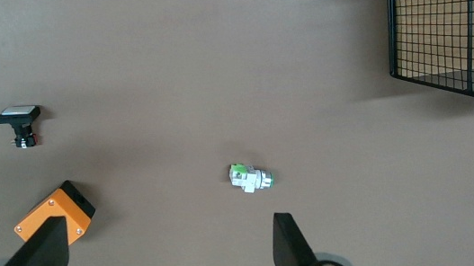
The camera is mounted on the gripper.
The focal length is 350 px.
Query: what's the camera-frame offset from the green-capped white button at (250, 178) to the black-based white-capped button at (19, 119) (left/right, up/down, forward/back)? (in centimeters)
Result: left by 33.2 cm, then up by 9.0 cm, then back by 2.4 cm
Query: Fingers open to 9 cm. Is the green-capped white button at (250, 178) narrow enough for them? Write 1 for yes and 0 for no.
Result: 1
